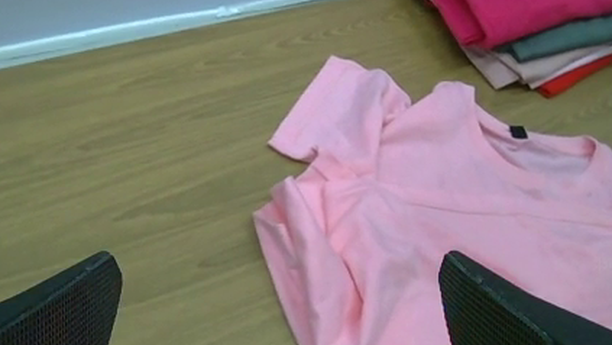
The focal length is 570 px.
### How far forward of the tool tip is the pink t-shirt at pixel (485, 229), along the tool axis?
9.3in

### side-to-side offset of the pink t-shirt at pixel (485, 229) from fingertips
right: 7.2in

